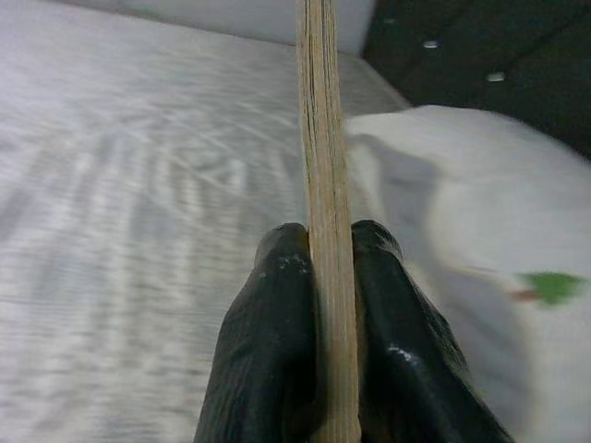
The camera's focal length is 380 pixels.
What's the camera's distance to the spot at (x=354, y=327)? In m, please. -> 0.066m, roughly.
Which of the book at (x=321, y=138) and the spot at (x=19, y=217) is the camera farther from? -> I'd go with the spot at (x=19, y=217).
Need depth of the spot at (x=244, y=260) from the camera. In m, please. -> The spot at (x=244, y=260) sits about 0.459m away.
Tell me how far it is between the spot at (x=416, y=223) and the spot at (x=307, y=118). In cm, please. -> That's roughly 42.2cm.
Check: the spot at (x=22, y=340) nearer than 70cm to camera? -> yes
